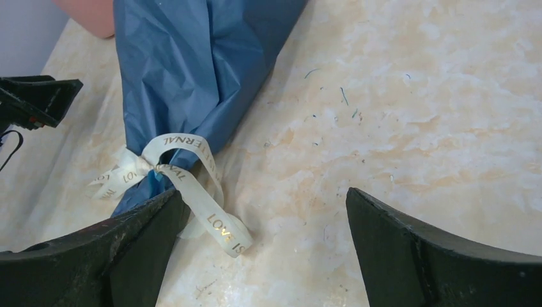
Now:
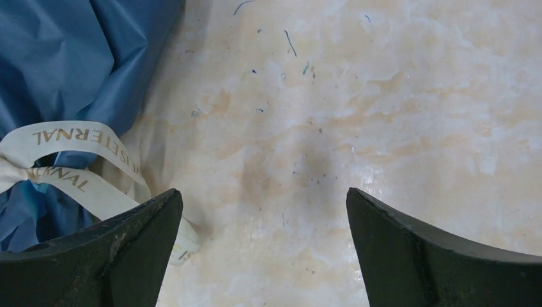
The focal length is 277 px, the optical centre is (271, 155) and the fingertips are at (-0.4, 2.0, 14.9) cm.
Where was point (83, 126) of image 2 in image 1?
[192, 137]
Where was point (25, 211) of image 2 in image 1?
[144, 194]
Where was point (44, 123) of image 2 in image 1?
[171, 134]
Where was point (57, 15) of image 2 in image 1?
[194, 73]
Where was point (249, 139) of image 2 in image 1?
[304, 165]
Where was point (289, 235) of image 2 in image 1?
[327, 250]
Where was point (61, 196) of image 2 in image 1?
[167, 183]
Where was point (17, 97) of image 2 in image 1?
[161, 121]
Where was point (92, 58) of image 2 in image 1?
[207, 99]
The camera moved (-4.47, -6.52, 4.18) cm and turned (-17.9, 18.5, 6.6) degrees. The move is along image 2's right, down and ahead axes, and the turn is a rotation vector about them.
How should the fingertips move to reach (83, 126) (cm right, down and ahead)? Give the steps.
Match in image 1: (192, 137)
Lens distortion: small
Corrected for the turn = (192, 137) rotated by (17.9, -18.5, -6.6) degrees = (62, 51)
Disparity in y = 51 - 126 = -75 px
Pixels from centre = 51 - 155 = -104 px
Depth = (focal length · move down - pixels from centre · move ahead) / disparity = (277 · (-6.52) - (-104) · 4.18) / (-75) = (-1806.04 - (-434.72)) / (-75) = -1371.32 / (-75) = 18.3 cm
Right of the camera = (x - centre x) · depth / focal length = (83 - 271) · 18.3 / 277 = -12.4 cm
Down from the camera = (y - centre y) · depth / focal length = (126 - 155) · 18.3 / 277 = -1.9 cm
From the fingertips = (right, down, depth) - fingertips = (-12.4, -1.9, 18.3) - (-0.4, 2.0, 14.9) = (-12.0, -3.9, 3.4) cm
Between the fingers? no
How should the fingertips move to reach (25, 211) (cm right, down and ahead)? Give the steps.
Match in image 1: (144, 194)
Lens distortion: small
Corrected for the turn = (144, 194) rotated by (17.9, -18.5, -6.6) degrees = (14, 129)
Disparity in y = 129 - 211 = -82 px
Pixels from centre = 129 - 155 = -26 px
Depth = (focal length · move down - pixels from centre · move ahead) / disparity = (277 · (-6.52) - (-26) · 4.18) / (-82) = (-1806.04 - (-108.68)) / (-82) = -1697.36 / (-82) = 20.7 cm
Right of the camera ≈ -18.7 cm
Down from the camera ≈ 4.2 cm
From the fingertips = (right, down, depth) - fingertips = (-18.7, 4.2, 20.7) - (-0.4, 2.0, 14.9) = (-18.3, 2.2, 5.8) cm
Between the fingers? no
